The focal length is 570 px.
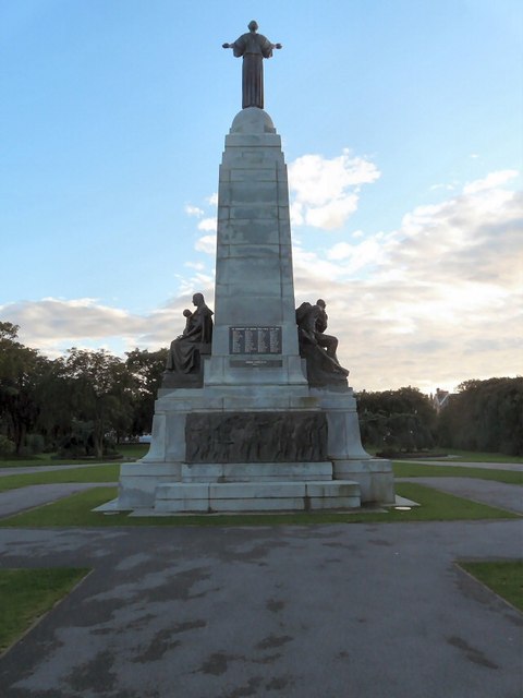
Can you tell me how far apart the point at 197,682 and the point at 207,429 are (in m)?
8.34

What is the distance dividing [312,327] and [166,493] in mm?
5580

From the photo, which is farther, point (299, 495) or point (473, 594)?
point (299, 495)

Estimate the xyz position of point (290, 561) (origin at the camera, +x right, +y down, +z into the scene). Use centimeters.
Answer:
(37, 275, 742)

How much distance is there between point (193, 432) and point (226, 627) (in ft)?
24.1

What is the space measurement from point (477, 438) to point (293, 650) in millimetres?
54233

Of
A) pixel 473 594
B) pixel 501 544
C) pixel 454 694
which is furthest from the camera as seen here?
pixel 501 544

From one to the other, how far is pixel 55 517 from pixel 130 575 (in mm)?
5452

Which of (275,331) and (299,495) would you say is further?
(275,331)

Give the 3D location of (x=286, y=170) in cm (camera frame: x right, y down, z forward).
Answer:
(65, -472, 1519)

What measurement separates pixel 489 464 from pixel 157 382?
37306mm

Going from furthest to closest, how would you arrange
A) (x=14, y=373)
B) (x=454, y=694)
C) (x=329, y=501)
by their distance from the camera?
(x=14, y=373)
(x=329, y=501)
(x=454, y=694)

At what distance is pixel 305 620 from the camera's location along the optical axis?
527 centimetres

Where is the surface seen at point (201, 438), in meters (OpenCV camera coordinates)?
(-1.30, 1.93, 12.30)

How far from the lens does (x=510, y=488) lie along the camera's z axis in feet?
53.4

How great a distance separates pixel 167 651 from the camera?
4.59m

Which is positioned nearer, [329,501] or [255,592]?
[255,592]

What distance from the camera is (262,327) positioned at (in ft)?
45.7

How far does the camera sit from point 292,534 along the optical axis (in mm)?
9055

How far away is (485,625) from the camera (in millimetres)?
5086

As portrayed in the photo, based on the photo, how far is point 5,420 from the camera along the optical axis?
55406 mm

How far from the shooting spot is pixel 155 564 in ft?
24.3

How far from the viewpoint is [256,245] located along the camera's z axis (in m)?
14.5
